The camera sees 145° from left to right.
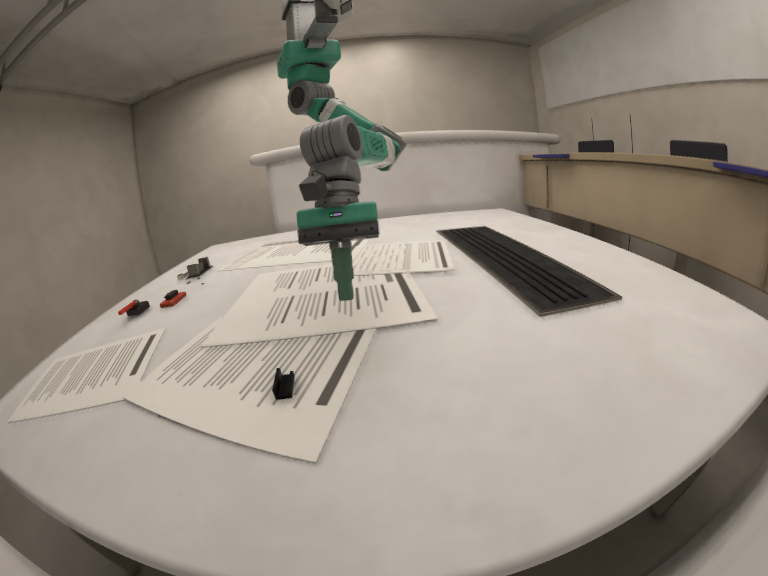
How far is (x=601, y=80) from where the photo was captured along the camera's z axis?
5.480 feet

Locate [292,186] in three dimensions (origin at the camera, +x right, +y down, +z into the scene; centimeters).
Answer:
(-61.3, -68.0, 190.0)

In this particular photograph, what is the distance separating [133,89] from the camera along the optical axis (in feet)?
6.774

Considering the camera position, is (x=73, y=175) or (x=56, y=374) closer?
(x=56, y=374)

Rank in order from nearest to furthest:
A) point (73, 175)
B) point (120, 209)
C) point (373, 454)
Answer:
point (373, 454) < point (73, 175) < point (120, 209)

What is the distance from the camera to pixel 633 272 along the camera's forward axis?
0.689m

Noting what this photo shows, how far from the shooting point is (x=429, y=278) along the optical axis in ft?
2.673

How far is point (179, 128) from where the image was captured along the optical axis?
2644 millimetres

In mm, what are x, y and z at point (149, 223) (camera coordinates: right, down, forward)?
(-2968, -816, 2995)

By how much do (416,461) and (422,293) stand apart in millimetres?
459

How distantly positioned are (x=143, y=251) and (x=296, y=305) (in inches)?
140.95

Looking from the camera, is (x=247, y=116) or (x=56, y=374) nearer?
(x=56, y=374)

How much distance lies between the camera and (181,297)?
0.879 metres

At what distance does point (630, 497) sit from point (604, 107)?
2.873 meters

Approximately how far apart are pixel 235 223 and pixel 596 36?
4.098m

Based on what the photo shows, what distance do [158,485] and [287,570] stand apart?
20.5cm

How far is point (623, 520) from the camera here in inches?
6.87

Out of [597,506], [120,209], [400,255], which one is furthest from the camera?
[120,209]

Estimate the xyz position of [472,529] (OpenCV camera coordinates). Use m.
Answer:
(0.080, 0.218, 0.206)

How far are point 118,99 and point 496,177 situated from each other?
4175 millimetres

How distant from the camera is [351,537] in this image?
0.212 m

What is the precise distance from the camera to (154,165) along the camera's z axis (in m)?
2.752

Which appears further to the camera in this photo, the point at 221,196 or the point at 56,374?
the point at 221,196
